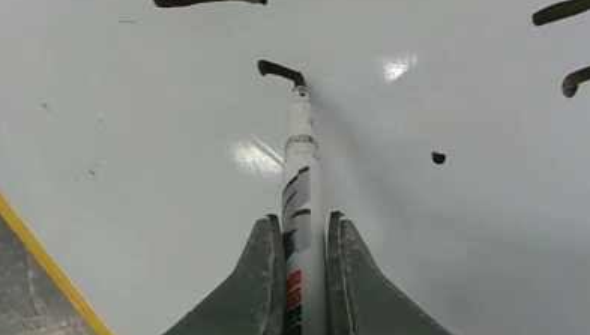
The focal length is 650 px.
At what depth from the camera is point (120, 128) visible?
0.221 metres

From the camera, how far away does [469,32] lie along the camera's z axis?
0.554ft

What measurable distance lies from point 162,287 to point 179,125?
6.5cm

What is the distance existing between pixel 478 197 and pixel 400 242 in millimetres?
29

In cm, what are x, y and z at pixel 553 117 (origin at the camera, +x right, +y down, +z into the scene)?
(6.8, -1.3, 16.9)

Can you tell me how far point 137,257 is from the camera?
9.40 inches

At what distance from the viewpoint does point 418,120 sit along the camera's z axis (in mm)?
183

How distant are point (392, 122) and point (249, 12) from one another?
0.171ft

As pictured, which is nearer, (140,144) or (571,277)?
(571,277)

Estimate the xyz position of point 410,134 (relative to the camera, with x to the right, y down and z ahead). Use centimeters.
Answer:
(3.3, -0.9, 18.5)

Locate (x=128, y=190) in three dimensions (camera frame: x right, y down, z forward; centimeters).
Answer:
(-5.8, 0.8, 22.9)

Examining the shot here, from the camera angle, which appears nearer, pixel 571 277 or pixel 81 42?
pixel 571 277

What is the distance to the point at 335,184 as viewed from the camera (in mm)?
199

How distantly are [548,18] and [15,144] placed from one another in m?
0.186

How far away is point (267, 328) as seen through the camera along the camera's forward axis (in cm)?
8.4

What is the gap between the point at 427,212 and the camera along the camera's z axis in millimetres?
192

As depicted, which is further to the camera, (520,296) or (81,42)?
(81,42)

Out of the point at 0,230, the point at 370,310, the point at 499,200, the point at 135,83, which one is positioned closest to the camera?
the point at 370,310

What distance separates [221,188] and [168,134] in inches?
0.97

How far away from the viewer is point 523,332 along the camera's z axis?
0.195 m

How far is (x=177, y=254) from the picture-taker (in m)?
0.231

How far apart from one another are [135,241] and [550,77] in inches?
5.93

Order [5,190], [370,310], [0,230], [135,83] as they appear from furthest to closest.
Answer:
1. [0,230]
2. [5,190]
3. [135,83]
4. [370,310]
